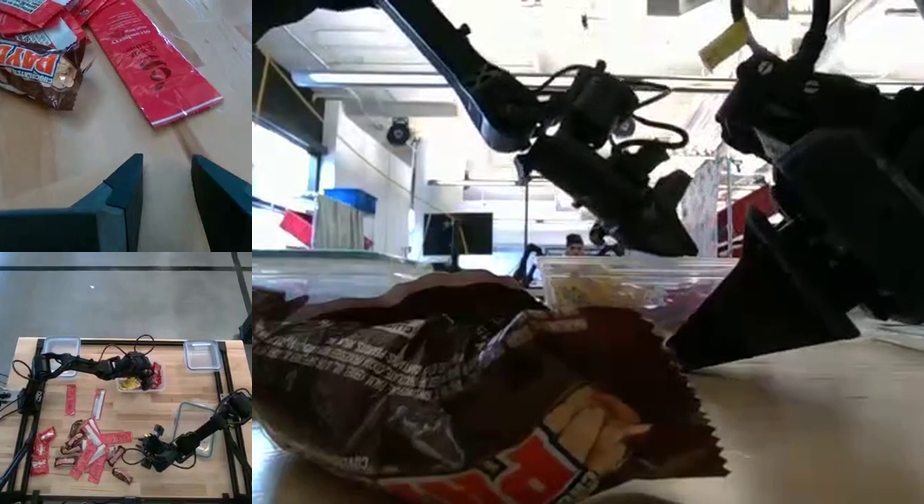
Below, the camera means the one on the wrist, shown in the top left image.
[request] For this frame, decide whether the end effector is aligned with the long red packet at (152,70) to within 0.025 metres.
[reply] no
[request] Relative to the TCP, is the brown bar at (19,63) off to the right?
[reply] no
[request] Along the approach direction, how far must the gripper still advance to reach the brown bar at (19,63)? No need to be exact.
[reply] 3 centimetres.
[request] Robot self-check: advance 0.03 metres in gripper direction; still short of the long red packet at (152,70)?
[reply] yes
